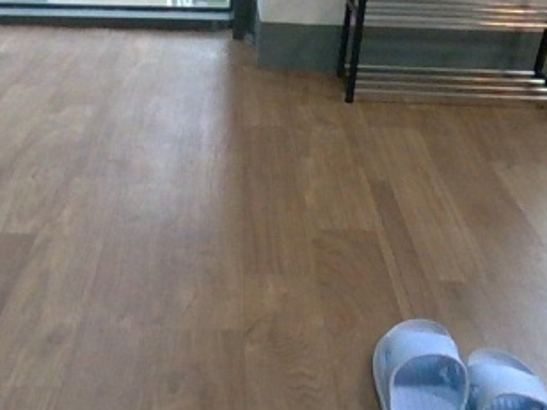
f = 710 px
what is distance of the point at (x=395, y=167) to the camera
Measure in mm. Approx. 1347 millimeters.
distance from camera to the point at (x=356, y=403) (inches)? Approx. 31.2 inches.
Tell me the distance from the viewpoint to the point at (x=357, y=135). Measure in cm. Approx. 147.8 centimeters.
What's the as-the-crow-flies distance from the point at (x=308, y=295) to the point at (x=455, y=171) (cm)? Approx. 51.0 centimeters.
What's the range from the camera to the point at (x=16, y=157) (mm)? Approx. 1313 millimeters.
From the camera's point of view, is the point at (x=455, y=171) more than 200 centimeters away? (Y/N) N.
